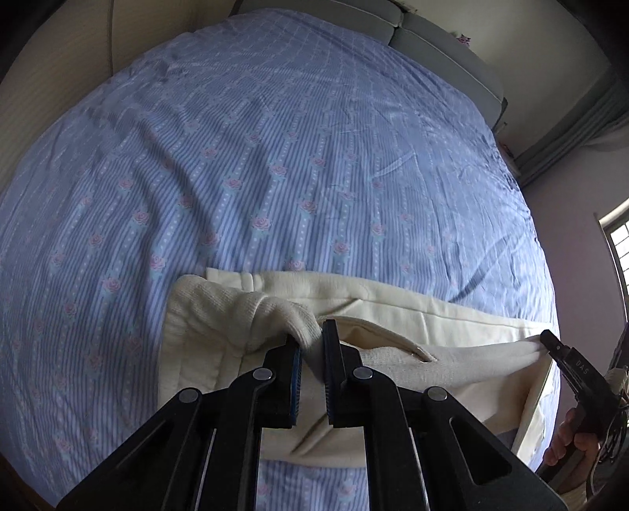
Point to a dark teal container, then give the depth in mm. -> I can't find the dark teal container in this picture.
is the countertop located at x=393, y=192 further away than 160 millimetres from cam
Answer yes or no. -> I can't see the countertop here.
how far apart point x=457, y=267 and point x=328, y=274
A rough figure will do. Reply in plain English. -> About 255 millimetres apart.
